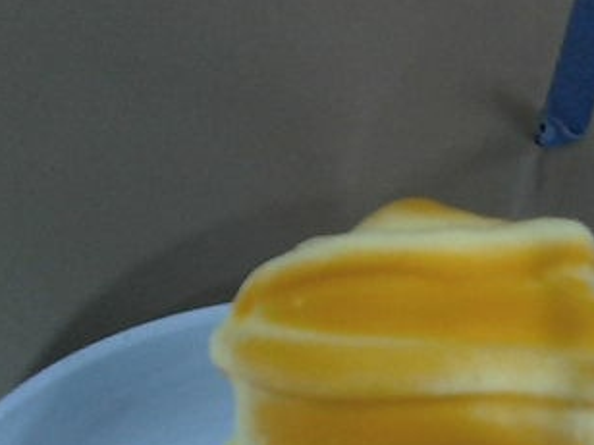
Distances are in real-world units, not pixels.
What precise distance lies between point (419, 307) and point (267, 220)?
0.071 m

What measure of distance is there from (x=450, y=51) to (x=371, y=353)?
8.4 cm

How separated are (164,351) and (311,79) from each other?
63 mm

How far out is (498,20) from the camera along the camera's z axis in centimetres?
18.5

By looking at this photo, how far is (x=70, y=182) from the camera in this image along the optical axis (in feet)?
0.634

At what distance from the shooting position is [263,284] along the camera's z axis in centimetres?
13.3

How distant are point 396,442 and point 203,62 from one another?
0.096 m

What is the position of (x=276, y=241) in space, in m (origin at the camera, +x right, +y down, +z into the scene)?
(-0.004, 0.004, 0.193)

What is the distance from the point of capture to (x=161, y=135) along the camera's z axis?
19.1 cm

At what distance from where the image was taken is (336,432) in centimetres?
12.5

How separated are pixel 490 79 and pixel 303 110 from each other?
39 mm

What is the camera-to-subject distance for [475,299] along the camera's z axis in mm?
127

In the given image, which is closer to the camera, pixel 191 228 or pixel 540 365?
pixel 540 365

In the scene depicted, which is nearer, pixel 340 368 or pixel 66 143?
pixel 340 368

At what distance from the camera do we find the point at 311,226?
0.192 metres

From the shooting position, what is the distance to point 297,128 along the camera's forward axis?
0.622 feet

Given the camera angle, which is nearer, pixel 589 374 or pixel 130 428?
pixel 589 374

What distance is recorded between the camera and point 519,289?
0.421 feet

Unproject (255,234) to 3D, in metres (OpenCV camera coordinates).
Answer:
(-0.009, 0.003, 0.193)

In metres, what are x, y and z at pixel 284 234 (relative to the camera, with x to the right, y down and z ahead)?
(-0.003, 0.003, 0.193)

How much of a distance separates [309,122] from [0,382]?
9.0cm
